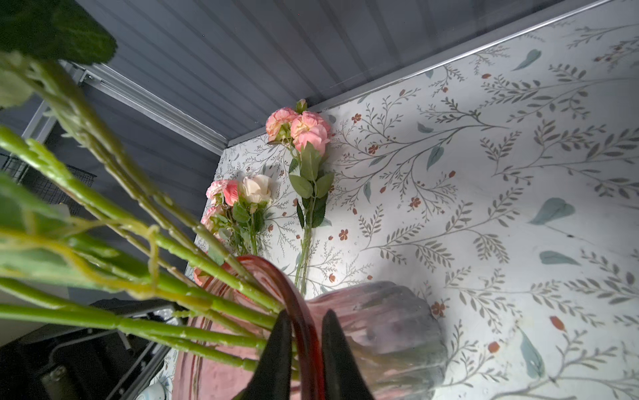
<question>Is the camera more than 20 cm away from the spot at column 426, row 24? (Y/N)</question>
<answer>Y</answer>
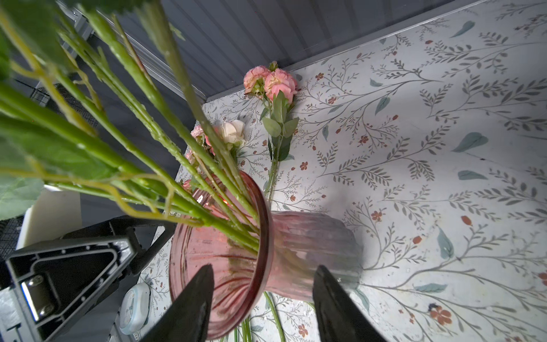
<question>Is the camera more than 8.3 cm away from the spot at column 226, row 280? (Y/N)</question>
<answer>Y</answer>
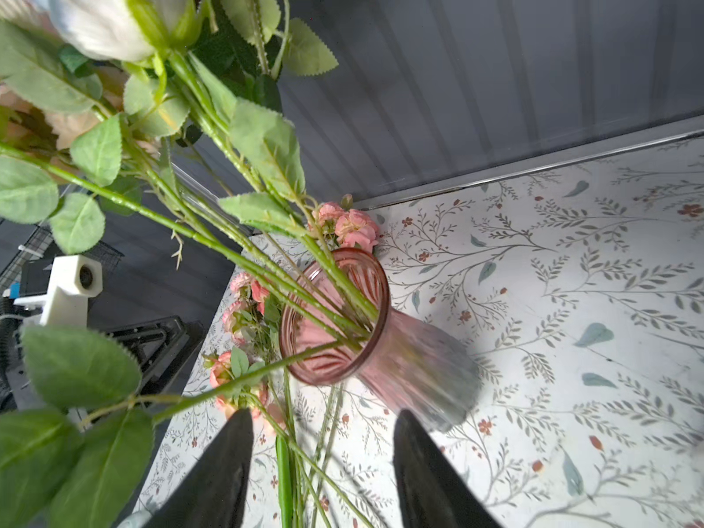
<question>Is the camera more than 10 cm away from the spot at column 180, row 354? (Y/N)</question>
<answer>Y</answer>
